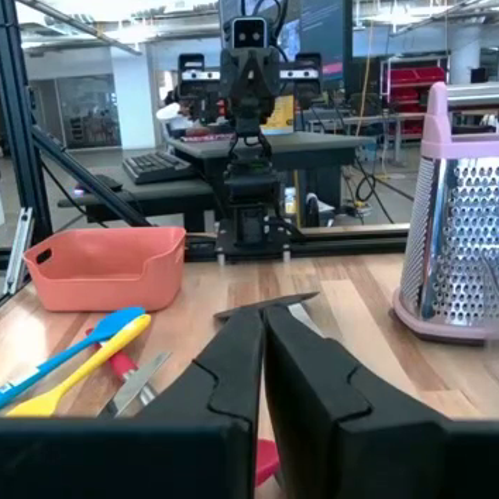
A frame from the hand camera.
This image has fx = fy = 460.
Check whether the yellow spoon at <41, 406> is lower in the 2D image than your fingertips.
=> yes
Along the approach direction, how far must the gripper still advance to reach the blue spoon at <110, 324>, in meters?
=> ~0.349 meters
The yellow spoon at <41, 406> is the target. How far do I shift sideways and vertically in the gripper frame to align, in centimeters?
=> left: 16.3 centimeters / down: 20.8 centimeters
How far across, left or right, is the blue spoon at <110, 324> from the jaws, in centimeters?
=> left: 13.2 centimeters
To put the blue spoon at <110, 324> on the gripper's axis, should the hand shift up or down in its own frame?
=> down
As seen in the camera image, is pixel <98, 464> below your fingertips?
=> yes
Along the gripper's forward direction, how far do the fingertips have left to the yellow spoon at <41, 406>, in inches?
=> ~8.7 inches
